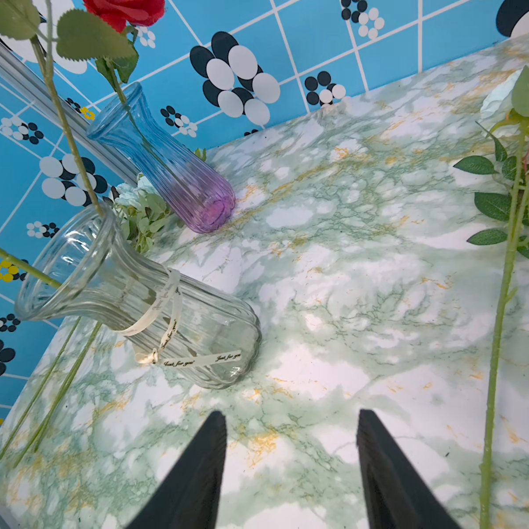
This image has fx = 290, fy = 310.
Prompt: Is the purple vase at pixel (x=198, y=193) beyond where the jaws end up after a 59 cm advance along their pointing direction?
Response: No.

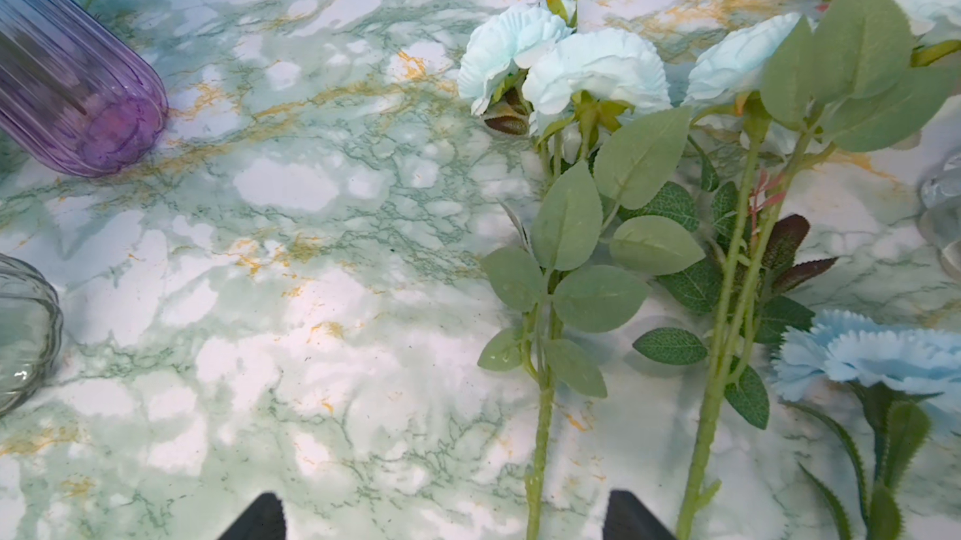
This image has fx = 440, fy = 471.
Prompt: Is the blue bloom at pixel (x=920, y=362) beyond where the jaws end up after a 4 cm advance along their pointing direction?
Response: Yes.

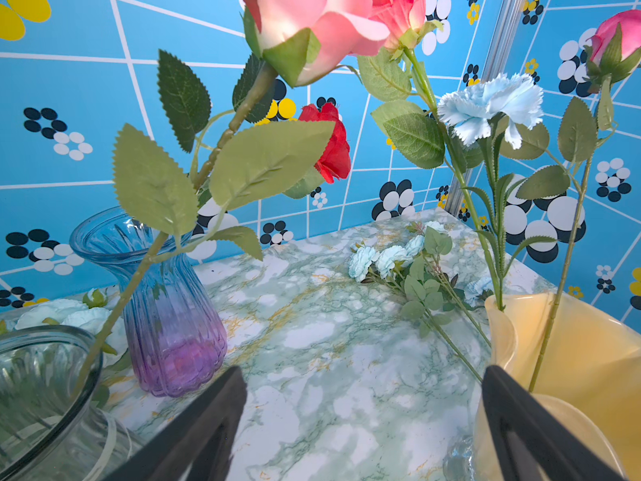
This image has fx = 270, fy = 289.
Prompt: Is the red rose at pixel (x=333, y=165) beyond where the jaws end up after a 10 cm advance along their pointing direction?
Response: Yes.

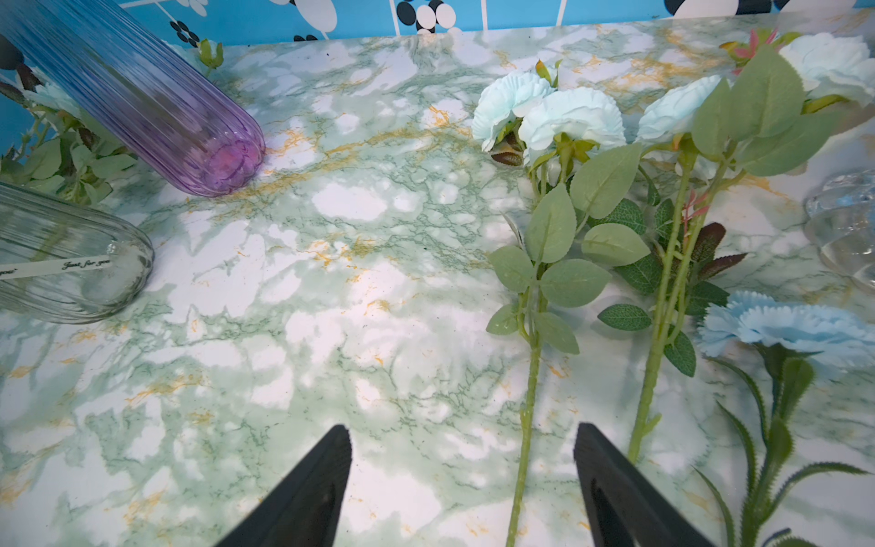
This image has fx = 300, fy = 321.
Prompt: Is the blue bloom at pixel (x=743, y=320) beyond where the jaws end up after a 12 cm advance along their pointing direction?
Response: No.

